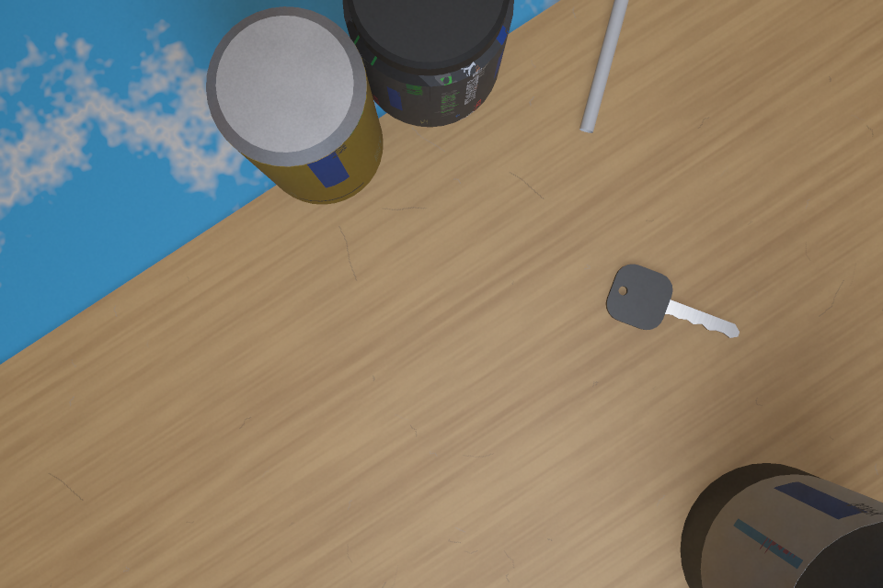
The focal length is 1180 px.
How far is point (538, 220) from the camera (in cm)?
51.9
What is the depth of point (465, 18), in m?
0.406
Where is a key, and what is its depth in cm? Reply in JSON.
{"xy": [654, 302], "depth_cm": 51.5}
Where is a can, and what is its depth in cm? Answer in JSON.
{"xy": [297, 103], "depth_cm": 38.5}
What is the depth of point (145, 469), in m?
0.515
